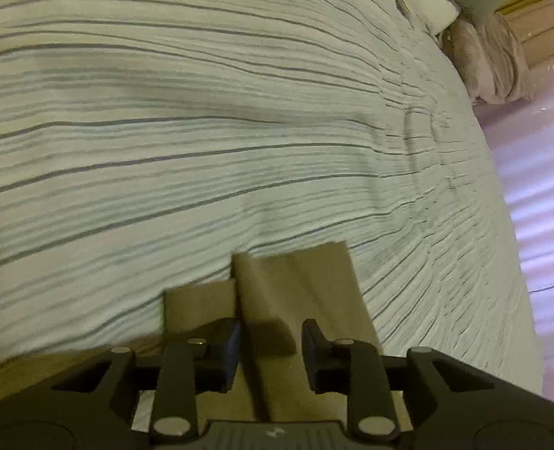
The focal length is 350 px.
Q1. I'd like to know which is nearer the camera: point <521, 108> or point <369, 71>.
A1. point <369, 71>

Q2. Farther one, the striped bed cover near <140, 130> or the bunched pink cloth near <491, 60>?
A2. bunched pink cloth

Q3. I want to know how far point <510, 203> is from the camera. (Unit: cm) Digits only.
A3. 141.0

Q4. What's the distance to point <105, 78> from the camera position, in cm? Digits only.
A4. 12.2

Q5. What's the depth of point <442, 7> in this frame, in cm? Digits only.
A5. 84.3

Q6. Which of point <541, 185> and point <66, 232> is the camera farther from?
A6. point <541, 185>

